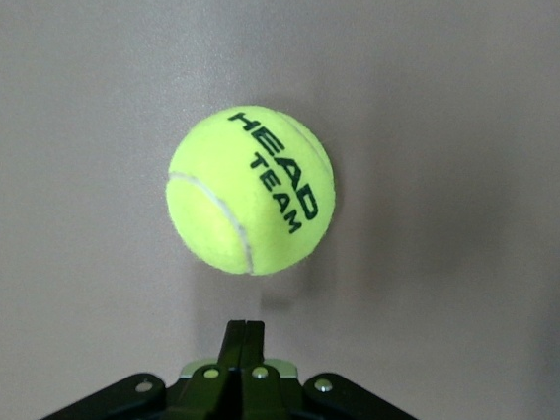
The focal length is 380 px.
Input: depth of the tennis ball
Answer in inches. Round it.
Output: 4
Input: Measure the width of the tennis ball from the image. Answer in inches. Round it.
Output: 2
